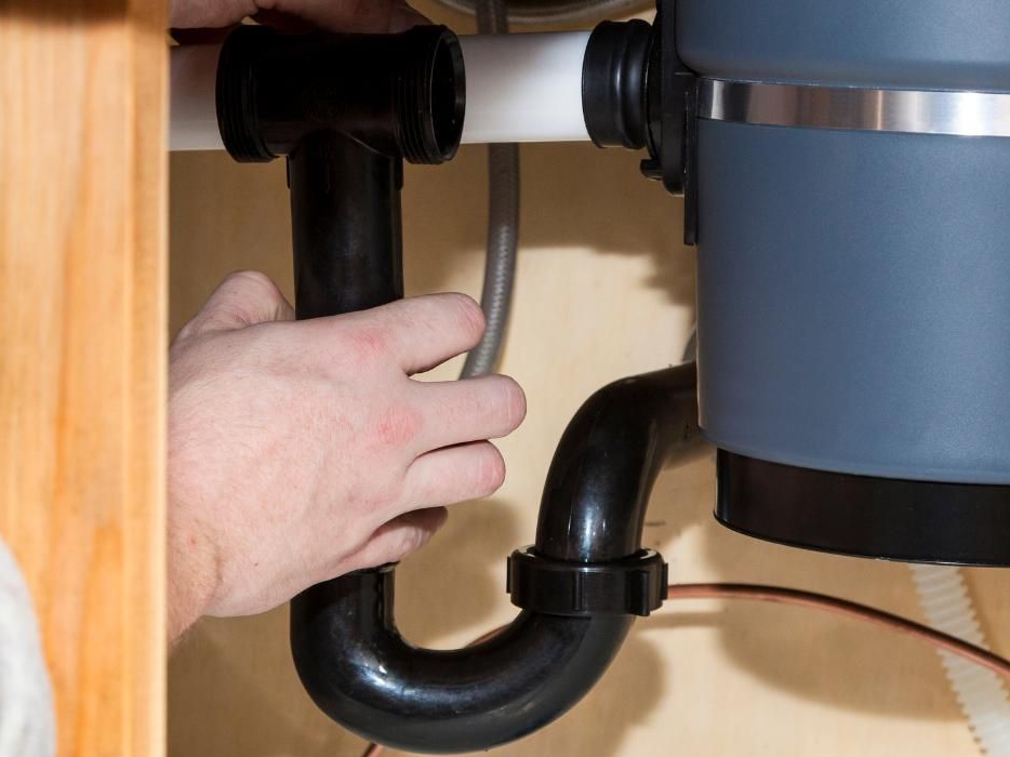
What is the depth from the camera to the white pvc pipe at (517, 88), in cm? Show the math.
Edges: (465, 86), (582, 86)
Physical size across the line of sight ~ 4.9 cm
Size in pixels = 582 - 465 = 117 px
Focal length ~ 1400 px
Depth = focal length * physical size / size in pixels = 1400 * 4.9 / 117 = 58.6 cm
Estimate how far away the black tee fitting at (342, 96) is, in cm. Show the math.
Edges: (215, 95), (465, 95)
Physical size across the line of sight ~ 10.2 cm
Size in pixels = 465 - 215 = 250 px
Depth = focal length * physical size / size in pixels = 1400 * 10.2 / 250 = 57.1 cm
